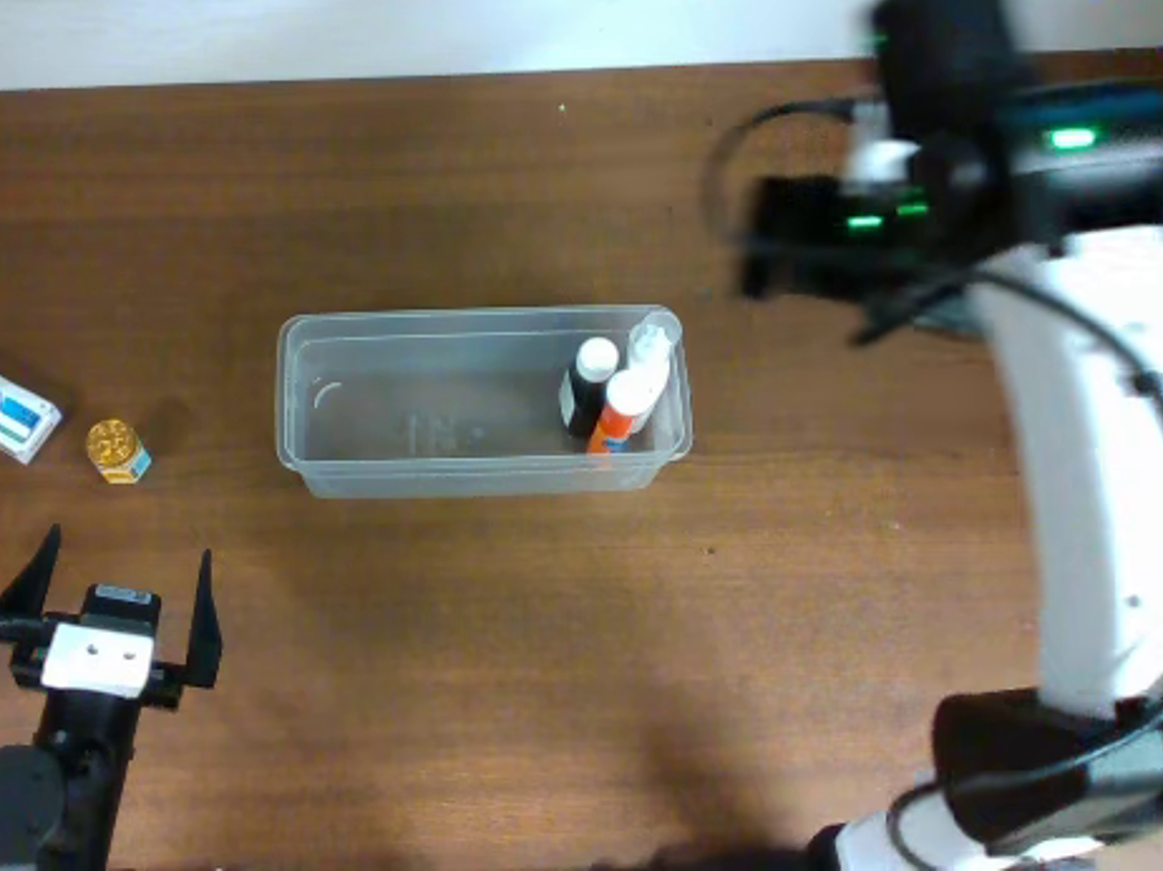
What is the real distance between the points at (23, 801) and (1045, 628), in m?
0.489
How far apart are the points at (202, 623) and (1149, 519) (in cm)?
51.6
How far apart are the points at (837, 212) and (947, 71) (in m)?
0.121
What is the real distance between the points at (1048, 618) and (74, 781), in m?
0.479
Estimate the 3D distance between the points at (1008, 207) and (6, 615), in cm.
57.7
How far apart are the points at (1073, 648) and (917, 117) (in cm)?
24.1
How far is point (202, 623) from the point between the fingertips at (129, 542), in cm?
8.4
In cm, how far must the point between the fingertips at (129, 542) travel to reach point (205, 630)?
8.9
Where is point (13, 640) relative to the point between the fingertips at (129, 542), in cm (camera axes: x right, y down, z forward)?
-5.8, 5.5, -5.3
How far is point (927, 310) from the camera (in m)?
0.612
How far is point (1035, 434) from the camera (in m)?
0.456
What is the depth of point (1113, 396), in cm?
42.3
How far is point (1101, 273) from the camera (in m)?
0.426
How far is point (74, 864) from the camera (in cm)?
64.5
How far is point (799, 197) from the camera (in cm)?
63.8
